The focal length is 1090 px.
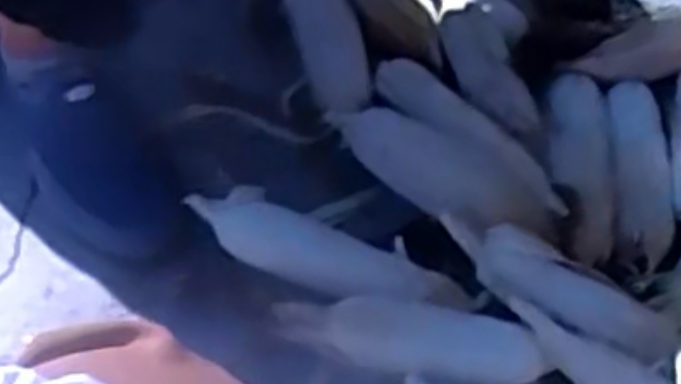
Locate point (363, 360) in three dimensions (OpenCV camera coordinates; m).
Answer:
(0.019, 0.131, 0.851)

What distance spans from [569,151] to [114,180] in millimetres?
403

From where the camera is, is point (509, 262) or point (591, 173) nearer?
point (509, 262)

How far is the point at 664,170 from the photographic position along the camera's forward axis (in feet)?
3.20

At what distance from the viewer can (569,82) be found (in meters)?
1.01

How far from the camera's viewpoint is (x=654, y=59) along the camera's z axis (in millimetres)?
1023

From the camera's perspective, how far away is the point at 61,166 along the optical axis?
0.95 m

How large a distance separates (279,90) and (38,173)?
0.733ft

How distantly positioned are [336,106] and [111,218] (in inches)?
8.61

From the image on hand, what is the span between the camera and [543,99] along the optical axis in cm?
100.3

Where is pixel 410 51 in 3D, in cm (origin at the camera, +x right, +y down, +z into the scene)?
(6.6, -13.2, 101.3)

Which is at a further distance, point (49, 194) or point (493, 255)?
point (49, 194)

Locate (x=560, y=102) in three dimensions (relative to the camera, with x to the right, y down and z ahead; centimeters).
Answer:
(20.5, -8.3, 99.9)

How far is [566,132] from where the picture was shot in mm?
987

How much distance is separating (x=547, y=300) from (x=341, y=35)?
0.35 m

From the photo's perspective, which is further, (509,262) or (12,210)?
(12,210)

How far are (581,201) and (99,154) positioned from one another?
40.7 centimetres

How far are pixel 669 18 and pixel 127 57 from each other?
52.7 cm

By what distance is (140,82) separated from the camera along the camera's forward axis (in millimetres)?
967

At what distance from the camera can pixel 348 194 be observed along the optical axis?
0.96 m

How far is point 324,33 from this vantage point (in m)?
1.04
